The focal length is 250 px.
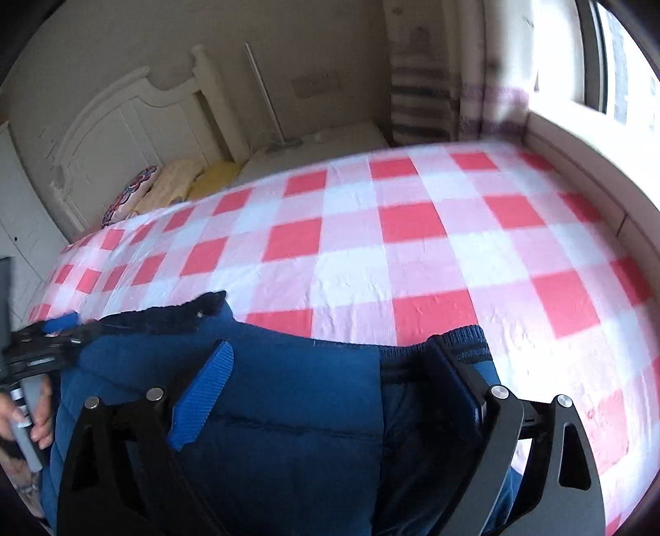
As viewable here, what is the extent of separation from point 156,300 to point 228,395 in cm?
19.5

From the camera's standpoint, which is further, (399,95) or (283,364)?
(399,95)

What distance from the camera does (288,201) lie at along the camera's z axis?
0.309m

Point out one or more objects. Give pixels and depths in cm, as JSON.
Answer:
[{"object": "blue jacket", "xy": [288, 412], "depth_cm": 12.5}]

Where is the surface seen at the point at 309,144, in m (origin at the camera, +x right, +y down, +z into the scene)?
(-0.076, -0.467, 0.842)

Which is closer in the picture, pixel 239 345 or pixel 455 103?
pixel 239 345

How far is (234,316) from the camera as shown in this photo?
0.212m

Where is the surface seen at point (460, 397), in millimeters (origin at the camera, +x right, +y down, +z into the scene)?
(48, 46, 78)

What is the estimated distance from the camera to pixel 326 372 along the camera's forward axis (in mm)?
140

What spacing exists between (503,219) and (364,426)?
220 millimetres

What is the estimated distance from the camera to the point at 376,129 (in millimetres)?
824

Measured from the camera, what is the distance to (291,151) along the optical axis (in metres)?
0.834

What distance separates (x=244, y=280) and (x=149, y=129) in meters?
1.168

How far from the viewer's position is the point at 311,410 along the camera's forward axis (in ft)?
0.408

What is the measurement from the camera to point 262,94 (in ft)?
2.556

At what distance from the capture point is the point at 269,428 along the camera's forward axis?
4.74 inches

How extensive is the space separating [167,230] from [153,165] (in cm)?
83.3

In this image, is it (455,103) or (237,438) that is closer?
(237,438)
